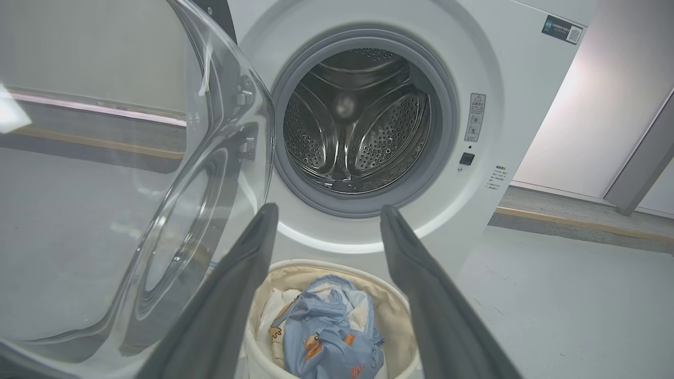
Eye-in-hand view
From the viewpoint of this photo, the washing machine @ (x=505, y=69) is 400 millimeters away.
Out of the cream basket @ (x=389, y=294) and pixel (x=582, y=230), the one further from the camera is pixel (x=582, y=230).
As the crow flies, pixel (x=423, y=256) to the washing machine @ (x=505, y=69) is 452 millimeters.
